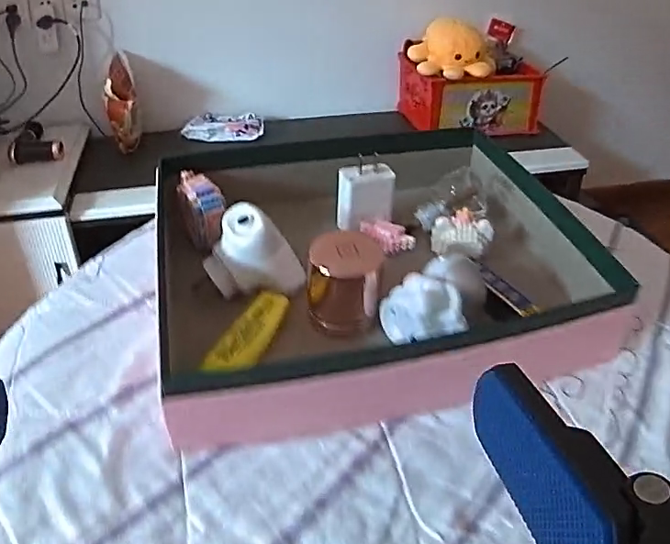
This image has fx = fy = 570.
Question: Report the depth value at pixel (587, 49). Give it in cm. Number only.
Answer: 151.3

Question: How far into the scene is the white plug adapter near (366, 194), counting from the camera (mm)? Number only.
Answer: 420

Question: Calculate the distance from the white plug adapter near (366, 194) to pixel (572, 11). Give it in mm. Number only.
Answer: 1395

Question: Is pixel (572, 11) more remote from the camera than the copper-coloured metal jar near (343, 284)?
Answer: yes

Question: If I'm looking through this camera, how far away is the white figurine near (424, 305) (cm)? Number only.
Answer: 31.0

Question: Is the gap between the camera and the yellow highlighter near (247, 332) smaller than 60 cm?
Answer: yes

